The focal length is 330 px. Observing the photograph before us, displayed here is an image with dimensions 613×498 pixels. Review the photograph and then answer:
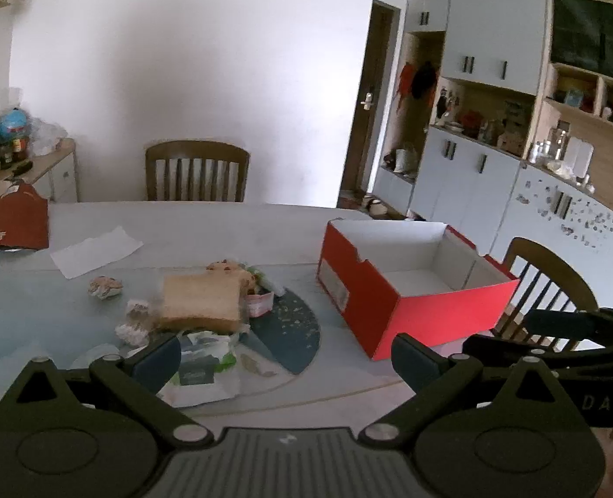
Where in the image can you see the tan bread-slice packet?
(201, 303)

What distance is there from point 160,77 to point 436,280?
1235 millimetres

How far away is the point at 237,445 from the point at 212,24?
1443 millimetres

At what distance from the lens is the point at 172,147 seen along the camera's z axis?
123.6cm

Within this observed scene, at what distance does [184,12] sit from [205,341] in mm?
1297

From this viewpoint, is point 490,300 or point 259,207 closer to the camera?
point 490,300

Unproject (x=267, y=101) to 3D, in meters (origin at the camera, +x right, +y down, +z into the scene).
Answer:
(-0.166, -0.656, 1.339)

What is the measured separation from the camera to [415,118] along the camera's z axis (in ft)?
8.829

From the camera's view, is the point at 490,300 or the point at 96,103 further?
the point at 96,103

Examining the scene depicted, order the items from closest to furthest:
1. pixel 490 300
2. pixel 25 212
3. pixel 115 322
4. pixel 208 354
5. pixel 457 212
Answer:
pixel 208 354 < pixel 115 322 < pixel 490 300 < pixel 25 212 < pixel 457 212

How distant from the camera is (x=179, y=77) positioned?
1.136m

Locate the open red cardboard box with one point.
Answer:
(412, 291)

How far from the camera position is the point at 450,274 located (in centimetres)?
61.7

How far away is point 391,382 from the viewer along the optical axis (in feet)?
1.279

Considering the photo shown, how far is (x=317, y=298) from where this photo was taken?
52.6cm

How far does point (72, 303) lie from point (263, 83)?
47.43 inches

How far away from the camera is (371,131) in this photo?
121.23 inches

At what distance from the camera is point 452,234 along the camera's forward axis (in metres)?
0.603

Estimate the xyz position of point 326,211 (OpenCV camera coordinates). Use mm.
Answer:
(54, -99, 863)
